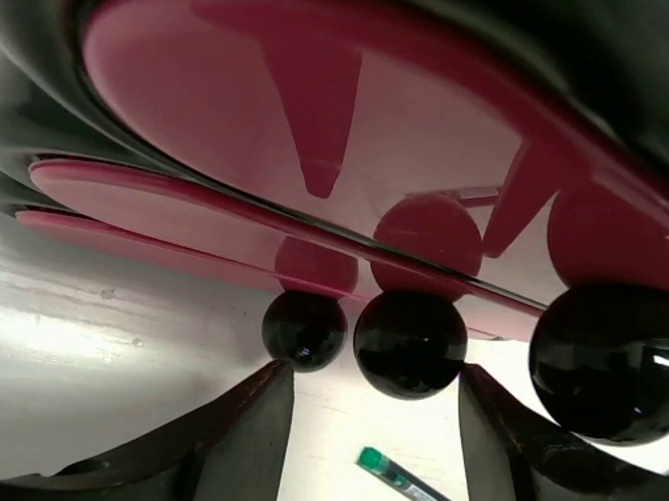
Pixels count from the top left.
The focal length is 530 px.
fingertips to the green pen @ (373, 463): 4 inches
